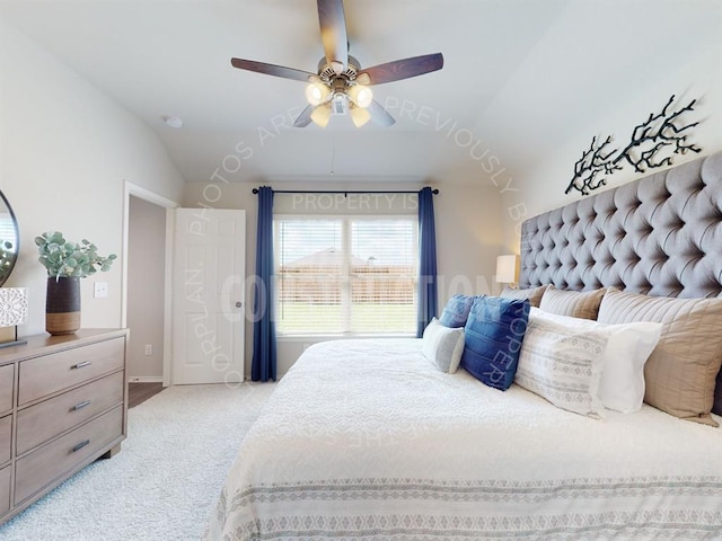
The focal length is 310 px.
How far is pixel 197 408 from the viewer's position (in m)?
2.78

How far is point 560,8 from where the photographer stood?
1.63 meters

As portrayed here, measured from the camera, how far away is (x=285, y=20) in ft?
5.63

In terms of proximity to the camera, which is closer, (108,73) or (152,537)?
(152,537)

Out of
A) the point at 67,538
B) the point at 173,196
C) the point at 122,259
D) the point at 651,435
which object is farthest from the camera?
the point at 173,196

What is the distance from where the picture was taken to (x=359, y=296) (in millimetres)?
3672

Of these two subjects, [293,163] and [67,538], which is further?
[293,163]

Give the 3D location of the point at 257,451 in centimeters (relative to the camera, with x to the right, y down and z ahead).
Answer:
(-33, 57, 97)

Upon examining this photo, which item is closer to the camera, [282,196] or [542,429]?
[542,429]

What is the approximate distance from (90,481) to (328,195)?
3.04 m

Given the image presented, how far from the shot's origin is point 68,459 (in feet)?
5.56

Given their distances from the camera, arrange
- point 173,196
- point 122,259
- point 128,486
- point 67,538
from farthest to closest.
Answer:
point 173,196
point 122,259
point 128,486
point 67,538

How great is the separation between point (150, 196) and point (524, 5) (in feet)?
10.7

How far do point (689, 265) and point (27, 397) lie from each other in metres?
3.21

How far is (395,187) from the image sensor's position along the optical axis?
3631 millimetres

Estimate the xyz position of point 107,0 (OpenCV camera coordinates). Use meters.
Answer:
(-1.35, -1.44, 1.63)

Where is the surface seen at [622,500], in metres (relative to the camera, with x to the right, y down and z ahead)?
(0.81, 0.72, 0.96)

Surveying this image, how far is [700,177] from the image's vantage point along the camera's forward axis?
1403 millimetres

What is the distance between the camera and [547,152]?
2.66 metres

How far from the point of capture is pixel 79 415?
1759mm

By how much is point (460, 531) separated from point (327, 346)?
141cm

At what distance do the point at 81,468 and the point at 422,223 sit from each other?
11.1 feet

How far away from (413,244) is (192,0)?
278 centimetres
